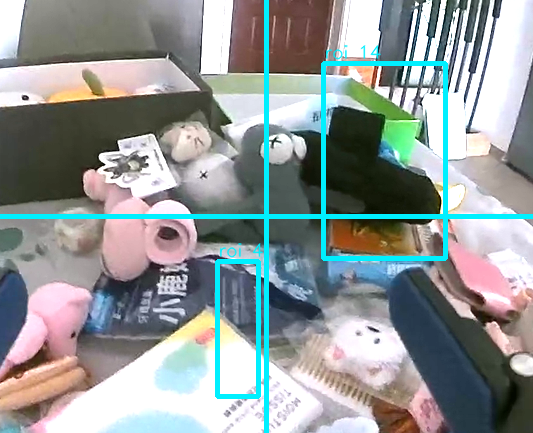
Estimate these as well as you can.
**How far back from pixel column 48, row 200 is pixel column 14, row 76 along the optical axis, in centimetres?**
7.0 centimeters

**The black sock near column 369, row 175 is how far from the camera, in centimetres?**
38.6 centimeters

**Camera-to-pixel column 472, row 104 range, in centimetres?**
258.0 centimeters

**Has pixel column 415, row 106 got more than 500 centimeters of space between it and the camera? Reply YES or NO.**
NO

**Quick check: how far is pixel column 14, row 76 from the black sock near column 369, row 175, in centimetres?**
47.8 centimeters

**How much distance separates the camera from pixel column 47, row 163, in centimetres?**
40.1 centimeters

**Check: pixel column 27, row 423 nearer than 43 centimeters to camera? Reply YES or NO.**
YES

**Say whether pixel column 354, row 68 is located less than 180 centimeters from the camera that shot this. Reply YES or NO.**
NO

